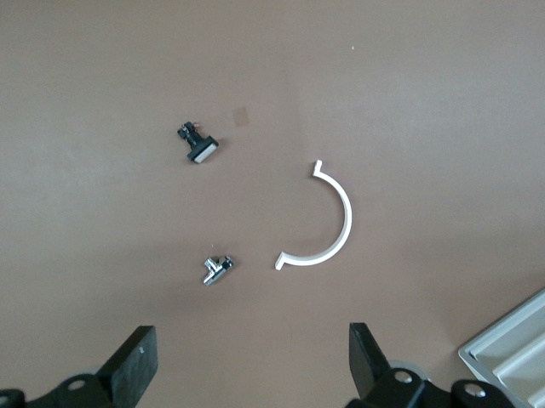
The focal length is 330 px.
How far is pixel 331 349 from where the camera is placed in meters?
0.587

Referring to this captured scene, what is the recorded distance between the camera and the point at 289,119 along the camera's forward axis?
0.547m

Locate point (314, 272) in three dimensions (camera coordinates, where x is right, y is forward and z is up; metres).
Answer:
(0.068, 0.573, -0.113)

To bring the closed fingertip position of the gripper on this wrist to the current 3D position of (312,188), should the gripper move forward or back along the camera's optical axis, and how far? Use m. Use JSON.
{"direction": "forward", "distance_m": 0.394}

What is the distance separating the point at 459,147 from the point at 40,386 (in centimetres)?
85.0

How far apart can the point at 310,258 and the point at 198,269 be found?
0.636 ft

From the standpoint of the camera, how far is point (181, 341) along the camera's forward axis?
1.924 ft

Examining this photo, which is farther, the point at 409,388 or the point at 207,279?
the point at 207,279

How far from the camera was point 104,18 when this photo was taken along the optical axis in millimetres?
531

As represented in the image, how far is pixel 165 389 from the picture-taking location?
1.955ft

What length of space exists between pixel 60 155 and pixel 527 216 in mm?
802

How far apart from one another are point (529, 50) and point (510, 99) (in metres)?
0.081

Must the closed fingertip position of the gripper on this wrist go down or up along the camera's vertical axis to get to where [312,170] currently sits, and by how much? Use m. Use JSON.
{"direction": "up", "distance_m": 0.125}

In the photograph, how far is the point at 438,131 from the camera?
0.548 m

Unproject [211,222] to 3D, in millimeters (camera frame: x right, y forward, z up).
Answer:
(-109, 565, -25)

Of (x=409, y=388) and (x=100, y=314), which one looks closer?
(x=409, y=388)

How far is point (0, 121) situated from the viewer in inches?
21.53

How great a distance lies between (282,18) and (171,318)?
542mm

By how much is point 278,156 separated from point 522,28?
1.464 feet

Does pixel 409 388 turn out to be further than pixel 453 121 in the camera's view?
No

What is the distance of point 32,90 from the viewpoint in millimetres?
542

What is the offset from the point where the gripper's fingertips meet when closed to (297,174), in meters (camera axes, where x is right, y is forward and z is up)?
(0.048, 0.392, 0.118)

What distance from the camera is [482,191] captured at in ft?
1.829

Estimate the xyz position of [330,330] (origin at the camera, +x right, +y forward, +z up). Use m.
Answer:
(0.099, 0.584, -0.218)

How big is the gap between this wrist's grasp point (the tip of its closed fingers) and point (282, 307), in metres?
0.431
